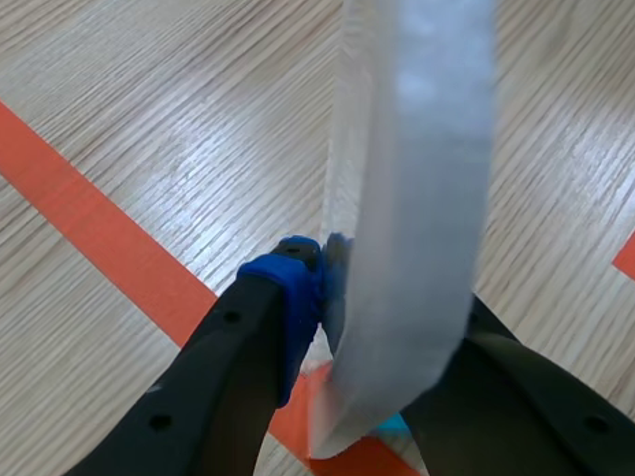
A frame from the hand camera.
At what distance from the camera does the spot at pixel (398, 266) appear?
It's 7 cm away.
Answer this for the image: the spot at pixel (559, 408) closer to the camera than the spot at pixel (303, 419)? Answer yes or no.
yes
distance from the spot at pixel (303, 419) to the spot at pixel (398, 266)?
That's roughly 10 cm.
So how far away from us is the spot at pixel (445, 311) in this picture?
8 cm or so.
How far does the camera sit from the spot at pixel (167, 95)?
Its depth is about 21 cm.
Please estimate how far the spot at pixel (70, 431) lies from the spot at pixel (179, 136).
My estimate is 11 cm.
